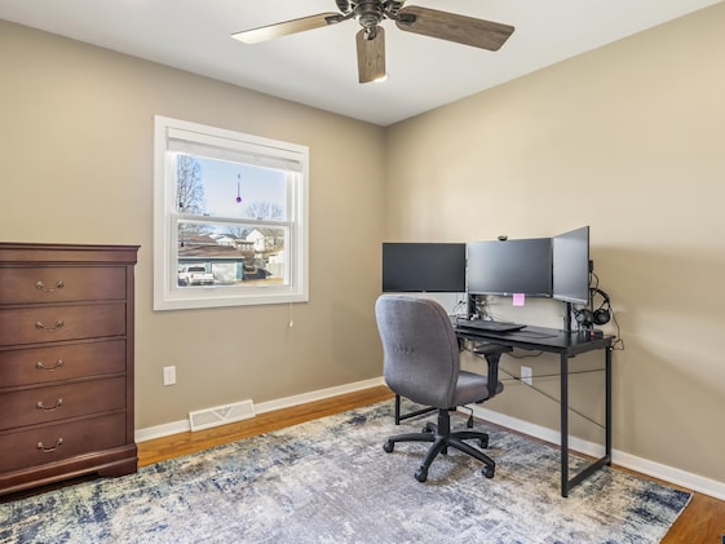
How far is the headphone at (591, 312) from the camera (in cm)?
250.0
